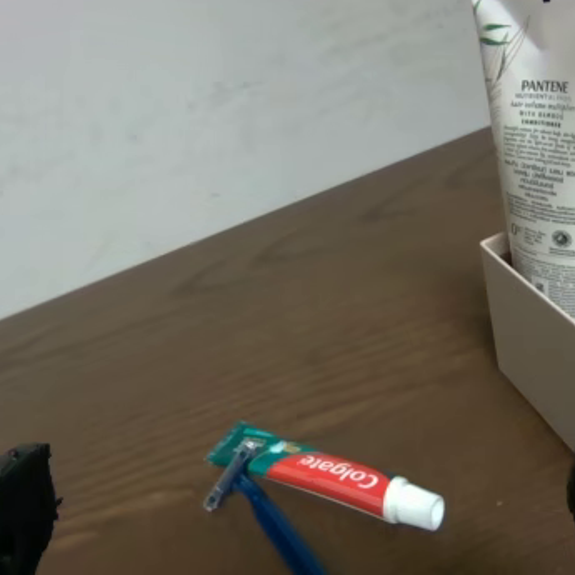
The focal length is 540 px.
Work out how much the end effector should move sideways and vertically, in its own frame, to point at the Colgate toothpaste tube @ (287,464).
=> left: 0.7 cm, down: 14.9 cm
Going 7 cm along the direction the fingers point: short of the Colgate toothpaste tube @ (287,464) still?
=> yes
